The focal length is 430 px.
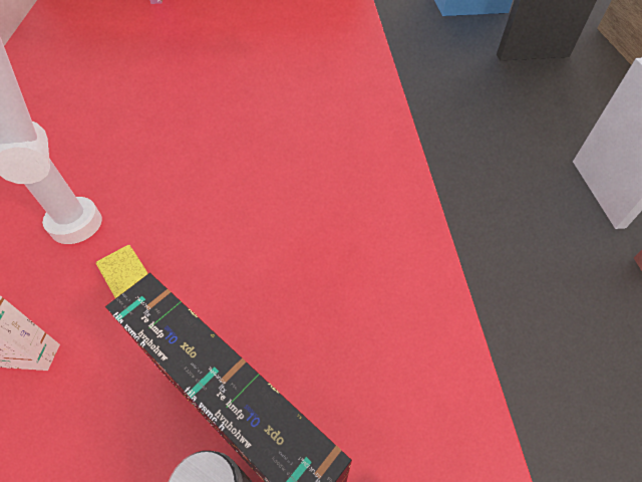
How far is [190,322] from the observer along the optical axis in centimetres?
44.1

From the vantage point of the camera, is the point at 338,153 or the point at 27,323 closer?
the point at 27,323

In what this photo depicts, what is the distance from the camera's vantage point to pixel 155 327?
438 millimetres

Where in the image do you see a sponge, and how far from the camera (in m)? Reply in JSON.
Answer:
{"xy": [121, 269], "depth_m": 0.673}

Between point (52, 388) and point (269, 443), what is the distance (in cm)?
40.4

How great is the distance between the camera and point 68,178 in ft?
2.792

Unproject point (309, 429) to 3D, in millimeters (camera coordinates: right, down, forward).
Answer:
(-10, 167, 377)

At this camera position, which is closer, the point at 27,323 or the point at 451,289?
the point at 27,323

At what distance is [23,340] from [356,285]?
474 millimetres

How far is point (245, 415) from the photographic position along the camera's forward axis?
38.5 centimetres

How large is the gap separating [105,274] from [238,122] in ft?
1.492

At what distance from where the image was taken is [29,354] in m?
0.575

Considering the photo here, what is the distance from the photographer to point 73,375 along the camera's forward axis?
609mm

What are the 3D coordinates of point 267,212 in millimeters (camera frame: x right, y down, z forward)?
(-100, -53, 791)

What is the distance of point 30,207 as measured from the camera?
805 millimetres

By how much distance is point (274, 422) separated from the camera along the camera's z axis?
381 millimetres

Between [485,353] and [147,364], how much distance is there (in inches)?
19.33

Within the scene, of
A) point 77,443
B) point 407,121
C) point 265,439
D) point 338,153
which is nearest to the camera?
point 265,439
